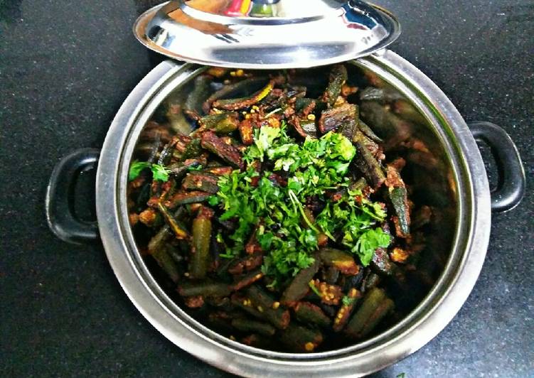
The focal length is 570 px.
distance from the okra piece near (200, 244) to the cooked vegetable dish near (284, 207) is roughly 56 millimeters
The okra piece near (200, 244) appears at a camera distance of 344 millimeters.
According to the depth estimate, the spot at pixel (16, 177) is 378 millimeters from the camera.
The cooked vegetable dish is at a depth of 353 millimeters.
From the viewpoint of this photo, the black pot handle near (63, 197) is 336 millimeters away.
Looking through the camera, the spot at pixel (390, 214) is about 368 millimeters away.
